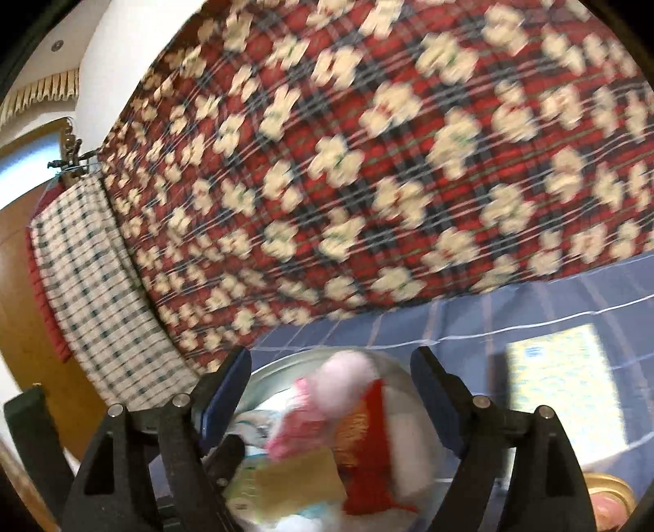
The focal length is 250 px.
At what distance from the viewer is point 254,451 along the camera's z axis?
0.20 metres

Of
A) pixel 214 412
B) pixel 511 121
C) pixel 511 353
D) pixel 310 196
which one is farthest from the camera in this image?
pixel 310 196

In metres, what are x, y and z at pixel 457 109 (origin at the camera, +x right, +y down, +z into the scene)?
(0.151, -0.205, 0.218)

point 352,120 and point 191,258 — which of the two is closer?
point 352,120

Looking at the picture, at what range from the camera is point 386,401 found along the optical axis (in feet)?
0.62

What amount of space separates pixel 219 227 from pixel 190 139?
0.20m

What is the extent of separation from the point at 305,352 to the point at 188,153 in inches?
17.06

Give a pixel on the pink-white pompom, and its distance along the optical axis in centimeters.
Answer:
(343,385), 22.8 centimeters

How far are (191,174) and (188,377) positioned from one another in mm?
728

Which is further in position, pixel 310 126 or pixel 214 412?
pixel 310 126

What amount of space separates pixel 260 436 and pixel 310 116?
39.6 centimetres

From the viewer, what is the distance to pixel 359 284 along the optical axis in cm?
41.1

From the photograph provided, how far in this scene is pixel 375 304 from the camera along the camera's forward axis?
425 mm

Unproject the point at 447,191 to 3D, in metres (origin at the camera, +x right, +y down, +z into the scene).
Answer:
(0.149, -0.115, 0.280)

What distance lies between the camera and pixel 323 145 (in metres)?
0.30

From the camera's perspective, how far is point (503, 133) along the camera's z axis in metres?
0.21

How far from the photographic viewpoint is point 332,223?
0.36m

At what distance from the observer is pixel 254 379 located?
30.2 centimetres
